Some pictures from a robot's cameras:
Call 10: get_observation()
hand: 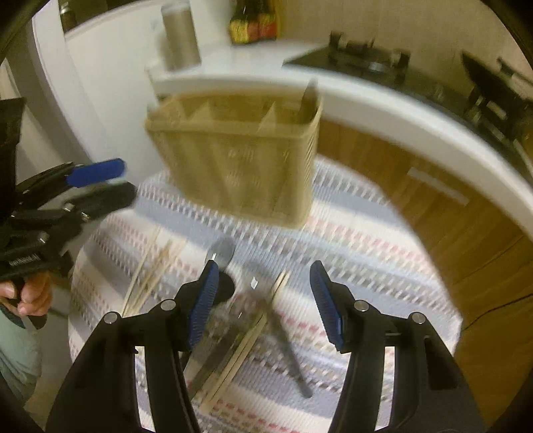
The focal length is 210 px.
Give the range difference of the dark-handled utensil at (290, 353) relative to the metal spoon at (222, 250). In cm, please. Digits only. -7.3
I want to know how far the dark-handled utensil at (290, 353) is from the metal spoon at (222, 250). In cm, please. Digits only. 14.8
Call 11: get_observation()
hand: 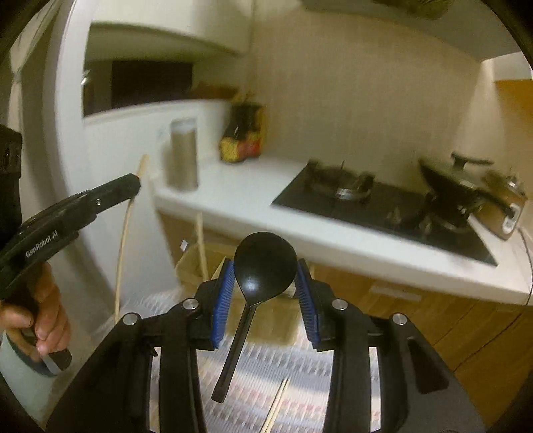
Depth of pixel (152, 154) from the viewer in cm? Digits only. 50.2
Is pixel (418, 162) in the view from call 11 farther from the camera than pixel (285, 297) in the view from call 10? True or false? True
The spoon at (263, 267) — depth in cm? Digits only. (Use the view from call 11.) 11.0
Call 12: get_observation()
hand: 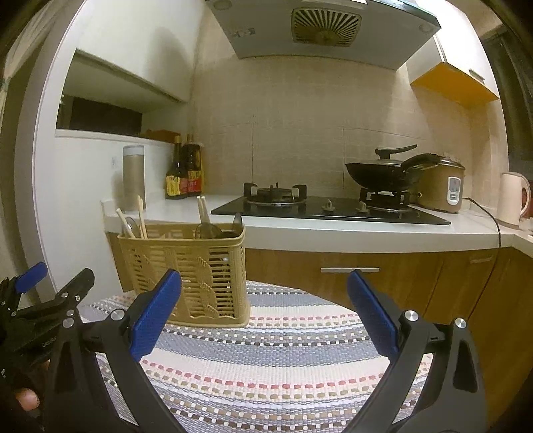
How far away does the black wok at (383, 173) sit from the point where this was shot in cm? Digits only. 57.3
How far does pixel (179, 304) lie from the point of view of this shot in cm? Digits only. 25.9
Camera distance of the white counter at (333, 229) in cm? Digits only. 40.5
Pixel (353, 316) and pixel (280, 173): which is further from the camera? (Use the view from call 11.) pixel (280, 173)
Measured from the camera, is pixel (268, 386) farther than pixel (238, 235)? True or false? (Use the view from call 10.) False
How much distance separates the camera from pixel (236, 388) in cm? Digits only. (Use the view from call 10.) 16.1
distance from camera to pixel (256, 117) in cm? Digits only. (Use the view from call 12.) 93.0
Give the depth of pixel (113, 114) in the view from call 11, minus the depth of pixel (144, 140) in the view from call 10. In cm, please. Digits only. -14.2
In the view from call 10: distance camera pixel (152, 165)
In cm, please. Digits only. 55.1
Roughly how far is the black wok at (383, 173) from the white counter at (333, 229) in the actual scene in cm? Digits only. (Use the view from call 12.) 33.6
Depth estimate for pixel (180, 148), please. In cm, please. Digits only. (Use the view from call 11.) 47.4
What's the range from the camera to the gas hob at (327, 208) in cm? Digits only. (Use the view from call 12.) 52.8
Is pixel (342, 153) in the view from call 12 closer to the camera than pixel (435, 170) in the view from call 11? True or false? False
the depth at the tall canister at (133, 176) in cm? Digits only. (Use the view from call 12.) 49.4
